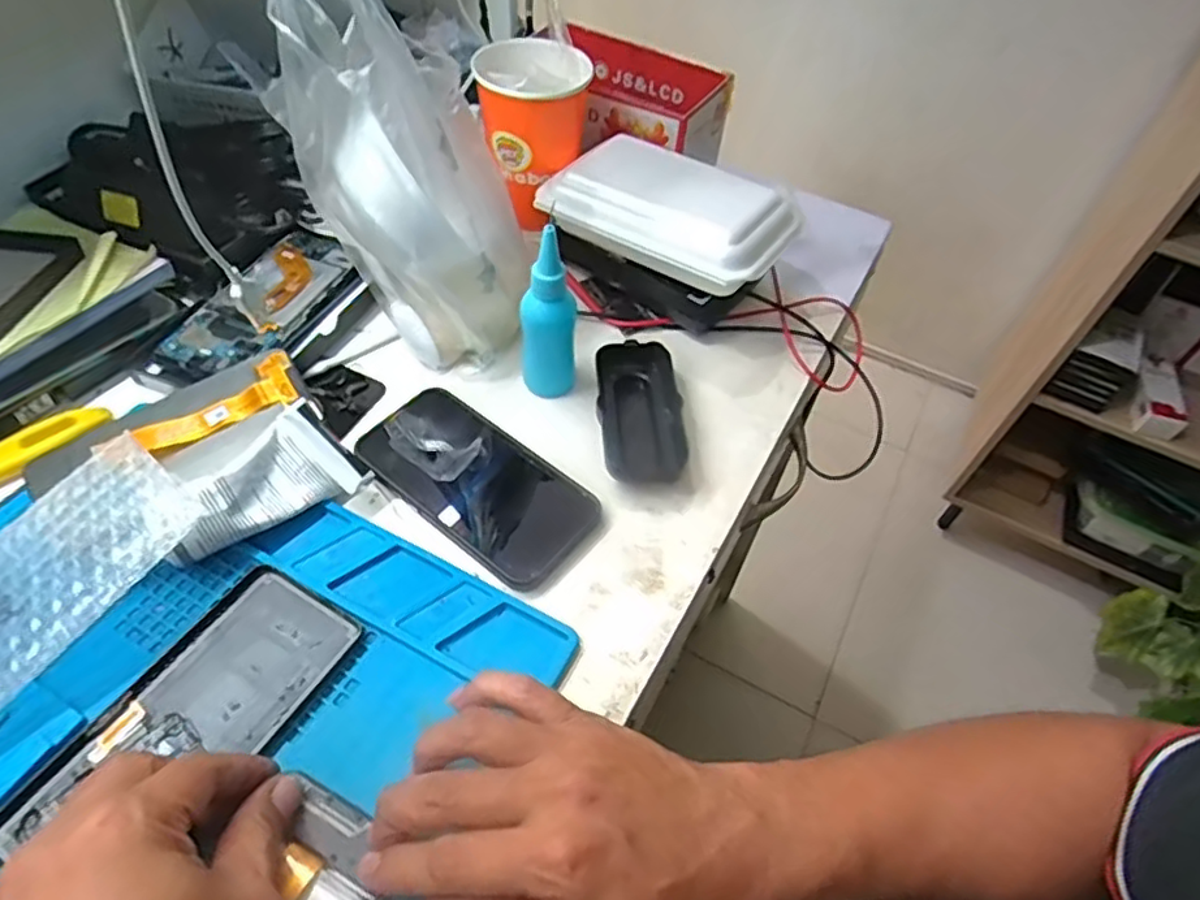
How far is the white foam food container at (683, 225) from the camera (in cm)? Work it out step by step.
Edges: (552, 176), (778, 258)
Real span ≈ 17.0 cm
Apparent span = √((778 - 552)² + (258 - 176)²) = 240 px
Focal length ≈ 720 px
Depth = focal length · real span / apparent span = 720 · 17.0 / 240 = 51.0 cm
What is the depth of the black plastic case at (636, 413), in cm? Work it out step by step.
Edges: (630, 340), (650, 486)
Real span ≈ 9.7 cm
Apparent span = √((650 - 630)² + (486 - 340)²) = 147 px
Depth = focal length · real span / apparent span = 720 · 9.7 / 147 = 47.5 cm
